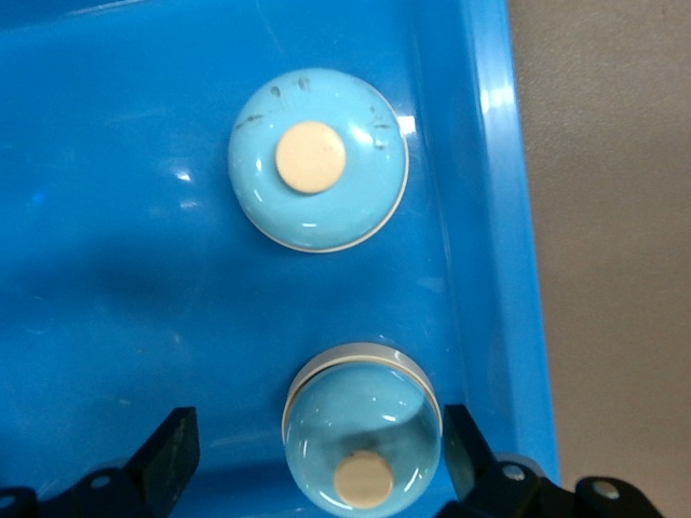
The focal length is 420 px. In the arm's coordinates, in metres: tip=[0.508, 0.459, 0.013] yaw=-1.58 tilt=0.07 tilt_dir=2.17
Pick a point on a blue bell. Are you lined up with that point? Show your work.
Blue bell: pixel (363, 430)
Spot straight below the gripper: (320, 412)
Gap right in the image ≈ 0.017 m
Gap up in the image ≈ 0.005 m, after correcting for the viewing angle (in raw pixels, the point is below the landing spot)
Image right, in the arm's axes = (cos(yaw), sin(yaw)) = (cos(-1.58), sin(-1.58)) = (-0.009, -1.000)
Image up, in the arm's axes = (-sin(yaw), cos(yaw)) = (1.000, -0.009)
Move = gap right × image right + gap up × image up = 0.017 × (-0.009, -1.000) + 0.005 × (1.000, -0.009) = (0.005, -0.017) m
Target = tip + move = (0.508, 0.459) + (0.005, -0.017) = (0.513, 0.442) m
Distance to move = √(0.005² + (-0.017)²) = 0.018 m
Lined up (within 0.02 m)? 0.018 < 0.02, so yes
